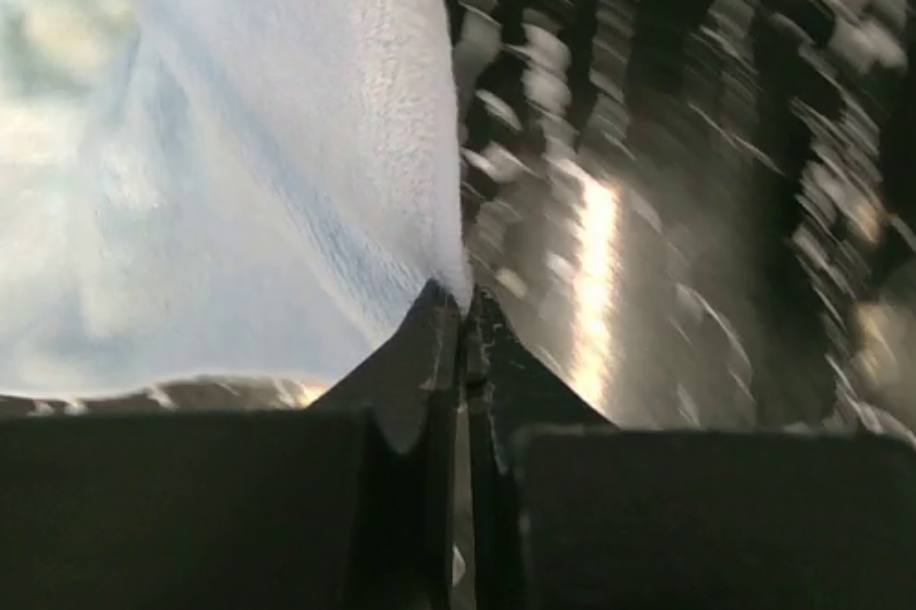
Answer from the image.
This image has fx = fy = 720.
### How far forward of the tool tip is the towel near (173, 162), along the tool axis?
10 centimeters

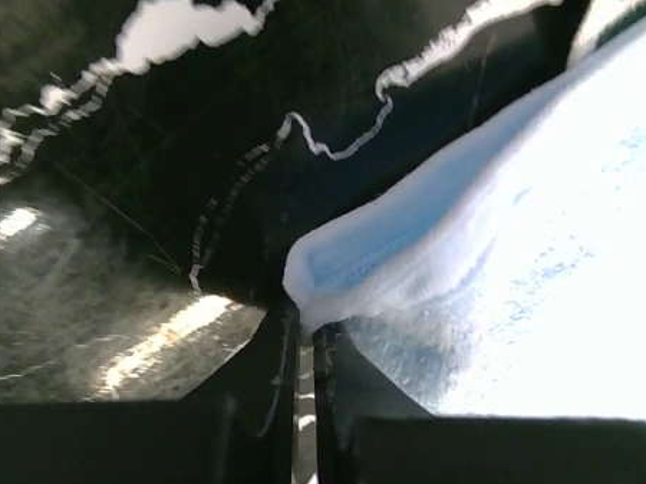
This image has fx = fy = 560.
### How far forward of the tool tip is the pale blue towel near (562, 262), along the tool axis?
2 centimeters

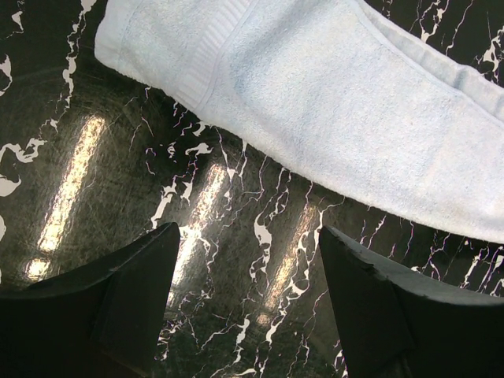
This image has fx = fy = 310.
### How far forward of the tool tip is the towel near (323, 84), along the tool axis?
18 centimeters

